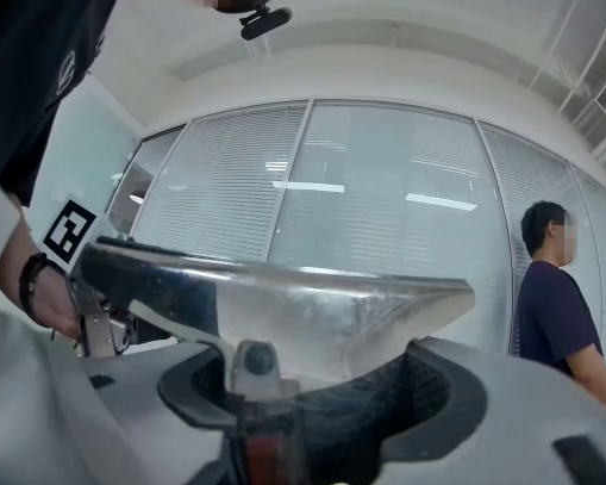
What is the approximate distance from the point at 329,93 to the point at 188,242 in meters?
1.316

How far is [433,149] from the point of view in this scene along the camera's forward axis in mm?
760

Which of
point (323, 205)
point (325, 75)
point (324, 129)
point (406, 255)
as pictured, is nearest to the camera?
point (406, 255)

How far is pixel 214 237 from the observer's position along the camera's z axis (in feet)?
2.833

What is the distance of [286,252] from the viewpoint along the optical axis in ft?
2.496

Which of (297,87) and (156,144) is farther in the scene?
(156,144)

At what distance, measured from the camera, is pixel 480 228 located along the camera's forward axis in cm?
59.3

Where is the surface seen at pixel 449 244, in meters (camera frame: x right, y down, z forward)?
(0.606, 0.009, 0.616)

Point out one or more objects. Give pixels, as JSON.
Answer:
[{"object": "shiny blade", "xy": [291, 302]}]

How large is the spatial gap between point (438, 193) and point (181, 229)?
4.456 ft

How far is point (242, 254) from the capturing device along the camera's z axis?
793 mm

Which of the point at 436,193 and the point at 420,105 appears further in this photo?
the point at 420,105

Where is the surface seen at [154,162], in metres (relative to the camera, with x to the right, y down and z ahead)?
(-1.469, -0.779, 1.417)

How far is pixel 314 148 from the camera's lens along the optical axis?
91.8cm

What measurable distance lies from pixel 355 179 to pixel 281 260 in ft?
1.659

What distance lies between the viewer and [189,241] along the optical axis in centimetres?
89.7

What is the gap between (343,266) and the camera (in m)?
0.694

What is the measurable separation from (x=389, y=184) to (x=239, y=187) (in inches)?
30.07
